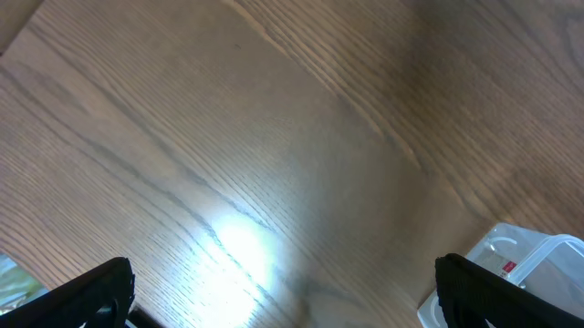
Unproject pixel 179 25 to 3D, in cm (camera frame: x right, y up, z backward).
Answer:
(-14.9, 17.9, -38.1)

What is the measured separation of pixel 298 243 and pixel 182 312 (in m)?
0.185

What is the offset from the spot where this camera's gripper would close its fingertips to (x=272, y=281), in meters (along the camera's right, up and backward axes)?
(-0.028, -0.121, -0.295)

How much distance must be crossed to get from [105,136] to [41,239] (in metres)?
0.169

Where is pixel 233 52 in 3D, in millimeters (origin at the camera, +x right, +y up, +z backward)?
(-78, 144, -379)

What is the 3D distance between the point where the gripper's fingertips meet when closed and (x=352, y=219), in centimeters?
29.9

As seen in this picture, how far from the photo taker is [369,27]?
14.63 inches

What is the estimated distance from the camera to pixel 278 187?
384 millimetres

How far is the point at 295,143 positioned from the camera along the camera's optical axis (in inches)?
15.00

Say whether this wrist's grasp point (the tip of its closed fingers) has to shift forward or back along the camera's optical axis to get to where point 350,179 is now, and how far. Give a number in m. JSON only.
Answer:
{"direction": "forward", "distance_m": 0.285}

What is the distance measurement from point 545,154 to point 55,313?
48.1 cm

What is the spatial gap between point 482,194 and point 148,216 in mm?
435

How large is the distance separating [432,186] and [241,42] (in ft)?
1.002

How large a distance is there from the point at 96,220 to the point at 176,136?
6.29 inches

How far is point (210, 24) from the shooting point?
0.379m

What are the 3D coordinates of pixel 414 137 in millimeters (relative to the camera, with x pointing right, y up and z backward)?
(153, 34, -375)

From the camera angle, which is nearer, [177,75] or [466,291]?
[466,291]

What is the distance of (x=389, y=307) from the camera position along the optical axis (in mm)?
386

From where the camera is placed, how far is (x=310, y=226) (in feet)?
1.263

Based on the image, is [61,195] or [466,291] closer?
[466,291]

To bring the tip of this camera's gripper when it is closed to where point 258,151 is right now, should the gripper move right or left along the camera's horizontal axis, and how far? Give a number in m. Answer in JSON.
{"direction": "left", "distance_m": 0.045}

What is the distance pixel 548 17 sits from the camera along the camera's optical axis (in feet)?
1.189

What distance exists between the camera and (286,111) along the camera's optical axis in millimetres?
380

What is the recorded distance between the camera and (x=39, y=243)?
401 mm
